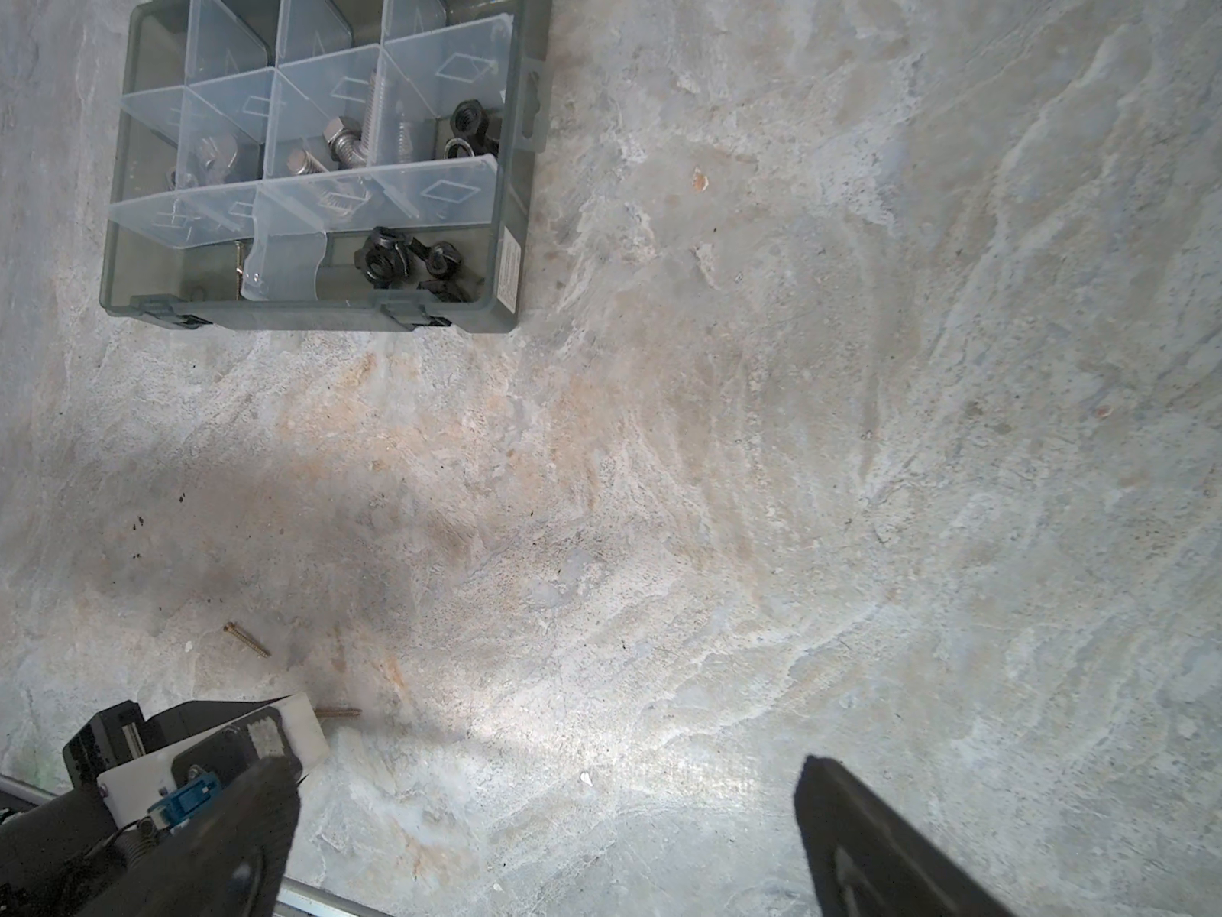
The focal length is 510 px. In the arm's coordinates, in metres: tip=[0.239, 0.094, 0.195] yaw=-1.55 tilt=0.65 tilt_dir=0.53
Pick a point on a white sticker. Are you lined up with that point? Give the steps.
White sticker: at (509, 253)
Where the gripper would land if lowered straight down: (661, 627)
Offset right in the image ≈ -0.069 m
Offset up in the image ≈ 0.183 m
Image right, in the arm's axes = (cos(yaw), sin(yaw)) = (cos(-1.55), sin(-1.55)) = (0.021, -1.000)
Image up, in the arm's axes = (-sin(yaw), cos(yaw)) = (1.000, 0.021)
Move = offset right × image right + offset up × image up = -0.069 × (0.021, -1.000) + 0.183 × (1.000, 0.021) = (0.182, 0.073) m
Goal = tip + move = (0.239, 0.094) + (0.182, 0.073) = (0.421, 0.167) m
Length of the move = √(0.182² + 0.073²) = 0.196 m
Lined up (within 0.02 m)? 0.196 ≥ 0.02, so no
